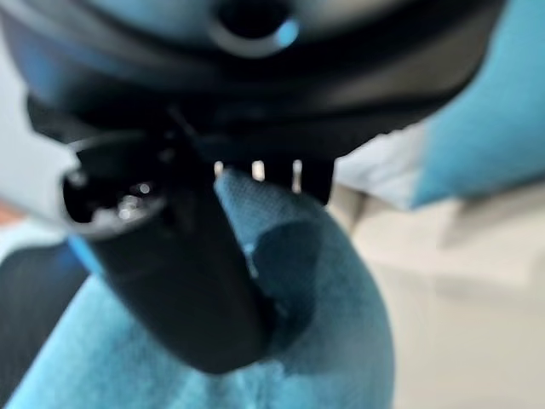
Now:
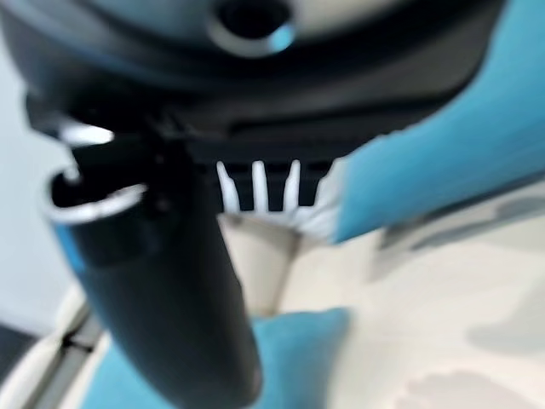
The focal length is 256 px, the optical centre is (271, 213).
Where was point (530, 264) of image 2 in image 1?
out of view
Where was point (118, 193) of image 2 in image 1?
moved
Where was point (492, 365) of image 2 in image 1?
out of view
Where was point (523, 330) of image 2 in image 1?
out of view
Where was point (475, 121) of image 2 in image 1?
out of view
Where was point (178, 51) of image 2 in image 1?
on the gripper
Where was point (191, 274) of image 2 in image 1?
on the gripper
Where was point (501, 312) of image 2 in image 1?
out of view
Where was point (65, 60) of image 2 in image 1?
on the gripper
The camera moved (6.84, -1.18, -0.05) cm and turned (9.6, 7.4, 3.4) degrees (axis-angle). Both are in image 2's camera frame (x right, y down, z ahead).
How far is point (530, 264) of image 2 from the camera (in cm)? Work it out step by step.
In image 1: out of view, so can't triangulate
Estimated depth ≈ 25.5 cm
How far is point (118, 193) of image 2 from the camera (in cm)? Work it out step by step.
In image 1: it moved, so can't triangulate
Estimated depth ≈ 5.5 cm
